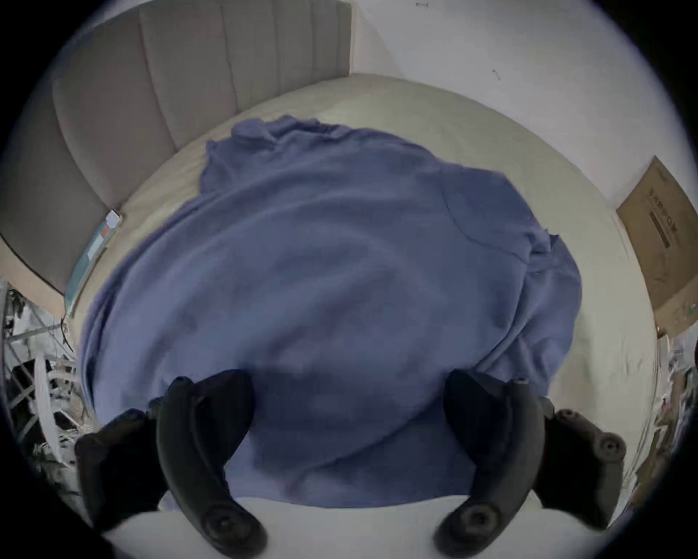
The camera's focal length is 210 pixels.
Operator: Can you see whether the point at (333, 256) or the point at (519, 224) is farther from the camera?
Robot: The point at (519, 224) is the more distant one.
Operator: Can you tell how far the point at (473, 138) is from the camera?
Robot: Around 27.0 centimeters.
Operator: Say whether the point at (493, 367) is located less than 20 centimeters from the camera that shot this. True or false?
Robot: True.
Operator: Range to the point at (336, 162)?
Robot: I'd say 21.2 centimeters.
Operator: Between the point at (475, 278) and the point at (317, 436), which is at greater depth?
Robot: Probably the point at (475, 278).
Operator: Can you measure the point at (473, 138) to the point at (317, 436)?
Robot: Around 46.3 centimeters.
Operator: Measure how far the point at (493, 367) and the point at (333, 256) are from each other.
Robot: ~16.5 centimeters
